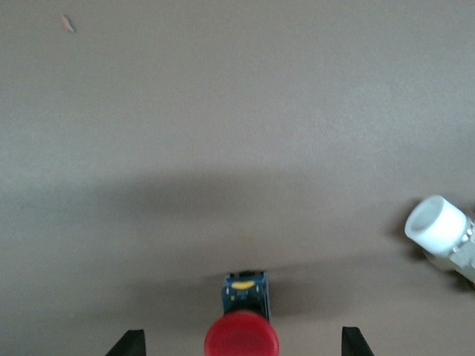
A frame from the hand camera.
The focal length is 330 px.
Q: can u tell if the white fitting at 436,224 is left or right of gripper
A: right
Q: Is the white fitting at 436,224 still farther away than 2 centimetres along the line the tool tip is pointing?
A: yes
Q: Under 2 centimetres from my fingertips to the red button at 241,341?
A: yes
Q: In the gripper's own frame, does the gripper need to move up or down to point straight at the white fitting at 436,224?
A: up
